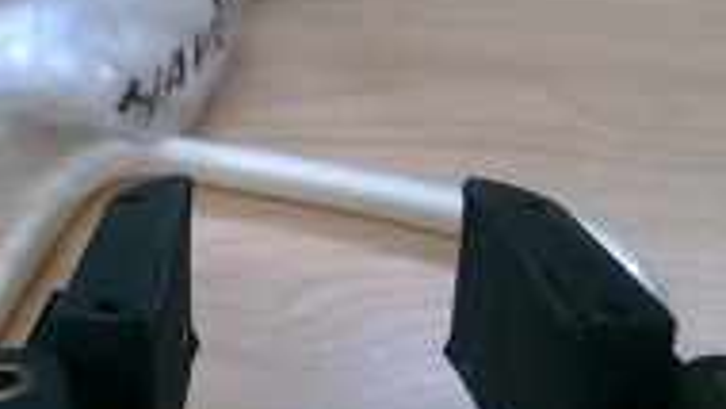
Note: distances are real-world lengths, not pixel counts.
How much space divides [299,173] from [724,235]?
107 mm

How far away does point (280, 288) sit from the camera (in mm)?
214

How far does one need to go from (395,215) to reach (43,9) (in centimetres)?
10.3

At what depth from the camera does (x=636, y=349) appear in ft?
0.244

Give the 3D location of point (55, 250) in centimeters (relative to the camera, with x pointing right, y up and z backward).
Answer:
(-8.6, -1.3, -22.4)

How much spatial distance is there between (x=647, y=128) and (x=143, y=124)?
13.7cm

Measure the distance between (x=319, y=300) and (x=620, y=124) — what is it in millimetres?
97

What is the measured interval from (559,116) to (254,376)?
112 millimetres

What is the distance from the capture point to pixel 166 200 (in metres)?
0.094

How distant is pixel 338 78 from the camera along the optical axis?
0.833ft

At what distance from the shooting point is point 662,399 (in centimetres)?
7.6

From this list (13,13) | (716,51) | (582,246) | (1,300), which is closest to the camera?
(582,246)

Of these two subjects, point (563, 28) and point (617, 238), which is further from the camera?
point (563, 28)

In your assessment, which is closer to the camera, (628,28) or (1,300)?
(1,300)

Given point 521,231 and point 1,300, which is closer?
point 521,231

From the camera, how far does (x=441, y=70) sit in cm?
25.3

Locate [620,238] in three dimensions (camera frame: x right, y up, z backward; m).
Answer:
(0.063, -0.008, -0.218)

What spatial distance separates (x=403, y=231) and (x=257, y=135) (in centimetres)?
5.3

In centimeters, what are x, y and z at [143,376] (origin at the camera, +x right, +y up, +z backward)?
(-2.0, -1.5, -7.2)

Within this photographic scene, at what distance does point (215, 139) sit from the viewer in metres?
0.243

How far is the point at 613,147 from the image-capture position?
234mm

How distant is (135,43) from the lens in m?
0.194

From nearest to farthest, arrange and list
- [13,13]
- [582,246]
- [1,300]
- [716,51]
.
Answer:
[582,246] < [13,13] < [1,300] < [716,51]
